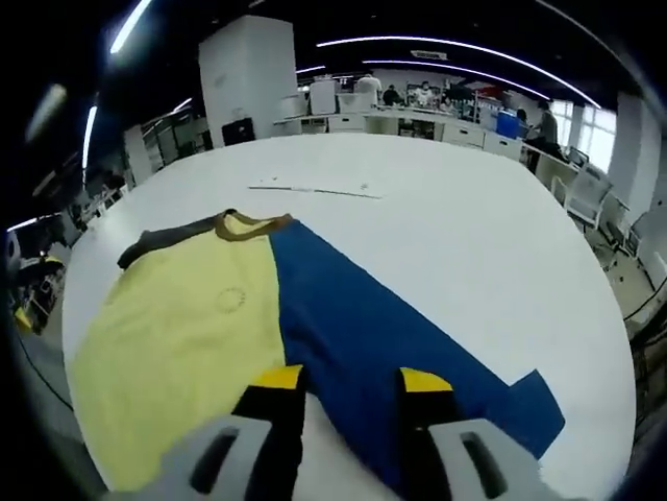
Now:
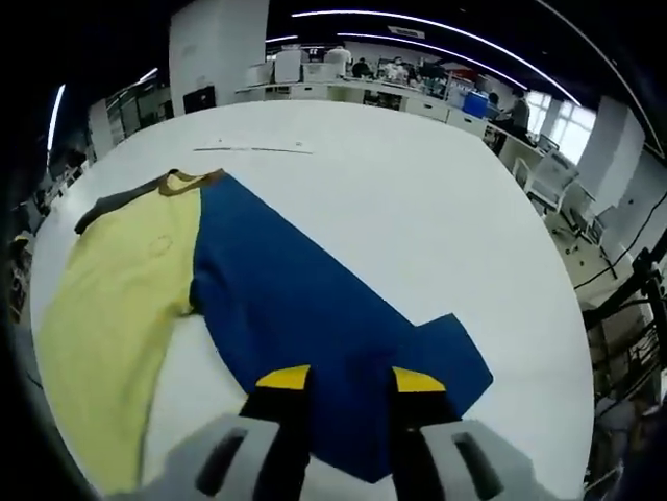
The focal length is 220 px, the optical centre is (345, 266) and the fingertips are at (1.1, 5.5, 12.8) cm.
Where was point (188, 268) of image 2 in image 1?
[273, 334]
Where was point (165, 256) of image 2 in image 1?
[237, 313]
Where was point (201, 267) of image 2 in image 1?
[293, 336]
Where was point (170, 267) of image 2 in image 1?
[247, 328]
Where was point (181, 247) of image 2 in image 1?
[258, 305]
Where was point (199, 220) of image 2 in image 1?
[277, 276]
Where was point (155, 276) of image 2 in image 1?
[229, 337]
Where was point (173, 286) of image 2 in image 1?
[257, 354]
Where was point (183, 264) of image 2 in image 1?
[265, 327]
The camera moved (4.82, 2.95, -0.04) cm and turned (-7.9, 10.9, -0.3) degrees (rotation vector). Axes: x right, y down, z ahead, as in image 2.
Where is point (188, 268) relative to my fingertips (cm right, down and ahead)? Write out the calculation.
In image 1: (273, 334)
Lens distortion: too large to triangulate
Depth by eye: about 15.6 cm
Right of the camera: about -13.7 cm
Down from the camera: about 0.2 cm
From the fingertips = (right, down, depth) - fingertips = (-13.7, 0.2, 15.6) - (1.1, 5.5, 12.8) = (-14.8, -5.3, 2.8) cm
Would closing now pinch that exact spot? no
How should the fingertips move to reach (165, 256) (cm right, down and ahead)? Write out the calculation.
In image 1: (237, 313)
Lens distortion: too large to triangulate
Depth by eye: about 16.2 cm
Right of the camera: about -17.6 cm
Down from the camera: about -1.0 cm
From the fingertips = (right, down, depth) - fingertips = (-17.6, -1.0, 16.2) - (1.1, 5.5, 12.8) = (-18.7, -6.5, 3.4) cm
Would closing now pinch that exact spot? no
